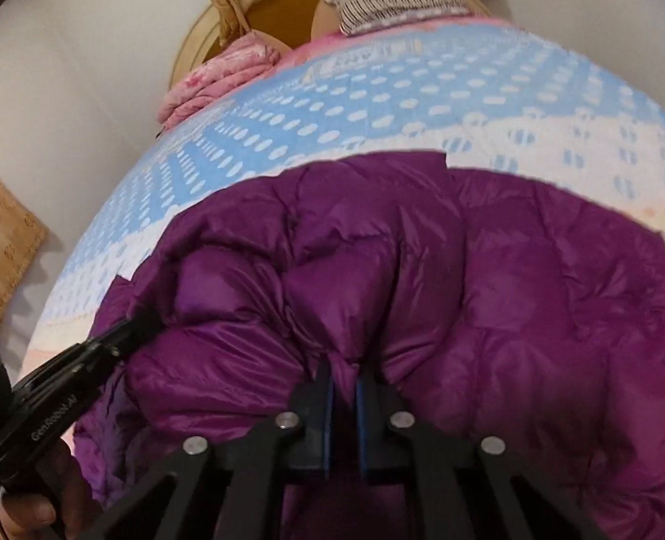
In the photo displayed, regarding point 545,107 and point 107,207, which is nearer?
point 545,107

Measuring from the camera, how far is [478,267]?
13.8 centimetres

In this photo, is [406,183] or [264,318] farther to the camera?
[406,183]

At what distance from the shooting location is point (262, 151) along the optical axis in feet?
1.282

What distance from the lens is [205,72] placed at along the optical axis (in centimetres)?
94.9

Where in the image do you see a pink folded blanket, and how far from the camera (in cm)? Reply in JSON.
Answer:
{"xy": [215, 84], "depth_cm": 96.4}

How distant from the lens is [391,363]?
0.116 m

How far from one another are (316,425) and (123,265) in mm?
444

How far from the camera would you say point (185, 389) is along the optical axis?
12.3 centimetres

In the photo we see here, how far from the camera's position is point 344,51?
2.359 feet

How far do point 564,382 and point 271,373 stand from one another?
12.6 centimetres

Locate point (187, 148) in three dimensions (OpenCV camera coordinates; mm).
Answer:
(-355, -303, 624)

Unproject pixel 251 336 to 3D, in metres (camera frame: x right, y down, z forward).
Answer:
(-0.038, 0.030, 0.130)

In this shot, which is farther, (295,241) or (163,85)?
(163,85)

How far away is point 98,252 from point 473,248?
0.696m

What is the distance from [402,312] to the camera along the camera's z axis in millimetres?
120

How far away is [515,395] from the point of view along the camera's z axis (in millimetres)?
92

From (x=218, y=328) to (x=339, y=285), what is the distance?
6.5 centimetres
